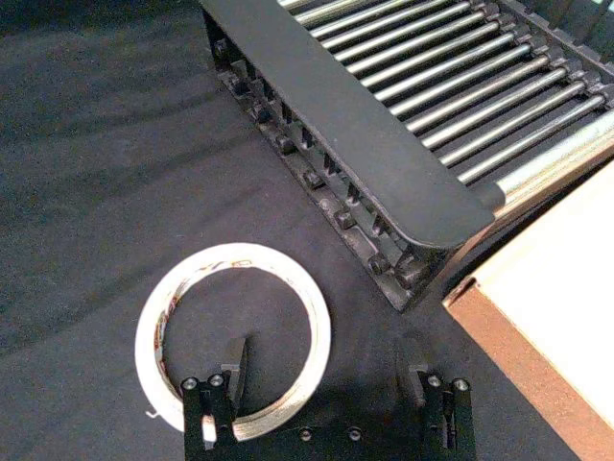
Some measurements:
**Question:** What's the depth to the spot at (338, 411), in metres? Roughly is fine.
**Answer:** Estimated at 0.17 metres.

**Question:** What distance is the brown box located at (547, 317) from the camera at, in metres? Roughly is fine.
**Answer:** 0.19 metres, roughly.

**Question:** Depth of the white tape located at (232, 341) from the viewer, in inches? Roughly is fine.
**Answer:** It's about 7 inches away.

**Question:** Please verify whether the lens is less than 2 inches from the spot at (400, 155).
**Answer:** no

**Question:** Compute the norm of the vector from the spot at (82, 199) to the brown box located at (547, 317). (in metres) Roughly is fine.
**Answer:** Estimated: 0.27 metres.

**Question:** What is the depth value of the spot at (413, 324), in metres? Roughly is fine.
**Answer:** About 0.19 metres.

